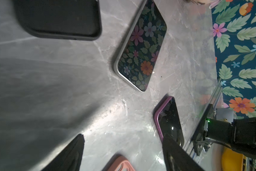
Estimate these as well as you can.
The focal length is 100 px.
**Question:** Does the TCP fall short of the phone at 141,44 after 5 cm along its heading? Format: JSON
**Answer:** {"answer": true}

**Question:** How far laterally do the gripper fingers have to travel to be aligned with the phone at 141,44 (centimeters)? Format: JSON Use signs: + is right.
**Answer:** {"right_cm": 3.0}

